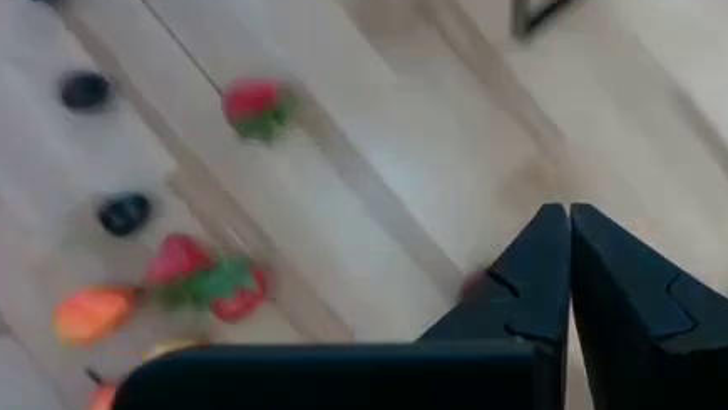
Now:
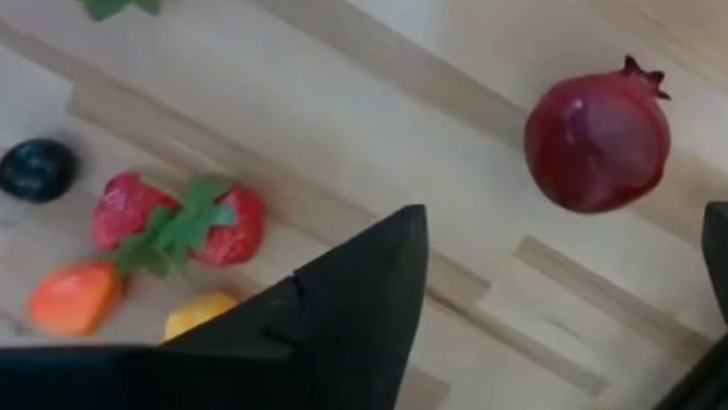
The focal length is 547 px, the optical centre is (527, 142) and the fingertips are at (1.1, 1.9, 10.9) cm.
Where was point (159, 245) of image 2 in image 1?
[193, 290]
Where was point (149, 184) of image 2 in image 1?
[196, 247]
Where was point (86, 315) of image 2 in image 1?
[92, 328]
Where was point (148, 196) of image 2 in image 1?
[195, 255]
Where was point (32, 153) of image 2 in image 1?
[131, 201]
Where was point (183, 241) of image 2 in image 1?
[215, 292]
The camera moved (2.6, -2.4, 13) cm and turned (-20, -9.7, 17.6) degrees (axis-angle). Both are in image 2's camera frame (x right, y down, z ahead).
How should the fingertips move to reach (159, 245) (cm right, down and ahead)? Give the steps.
In image 1: (193, 290)
Lens distortion: small
Corrected for the turn = (193, 290) rotated by (20, 9.7, -17.6) degrees = (347, 163)
Parallax in x = 347 - 159 = 188 px
Pixels from centre = 347 - 527 = -180 px
Depth = (focal length * move right - pixels from centre * move ahead) / parallax = (547 * 2.6 - (-180) * 13) / 188 = (1422.2 - (-2340)) / 188 = 3762.2 / 188 = 20.0 cm
Right of the camera = (x - centre x) * depth / focal length = (159 - 527) * 20.0 / 547 = -13.5 cm
Down from the camera = (y - centre y) * depth / focal length = (245 - 142) * 20.0 / 547 = 3.8 cm
From the fingertips = (right, down, depth) - fingertips = (-13.5, 3.8, 20.0) - (1.1, 1.9, 10.9) = (-14.6, 1.9, 9.1) cm
Would closing now pinch that exact spot? no
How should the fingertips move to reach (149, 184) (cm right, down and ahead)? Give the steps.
In image 1: (196, 247)
Lens distortion: small
Corrected for the turn = (196, 247) rotated by (20, 9.7, -17.6) degrees = (333, 128)
Parallax in x = 333 - 149 = 184 px
Pixels from centre = 333 - 527 = -194 px
Depth = (focal length * move right - pixels from centre * move ahead) / parallax = (547 * 2.6 - (-194) * 13) / 184 = (1422.2 - (-2522)) / 184 = 3944.2 / 184 = 21.4 cm
Right of the camera ~ -15.0 cm
Down from the camera ~ 1.7 cm
From the fingertips = (right, down, depth) - fingertips = (-15.0, 1.7, 21.4) - (1.1, 1.9, 10.9) = (-16.1, -0.2, 10.5) cm
Would closing now pinch that exact spot? no
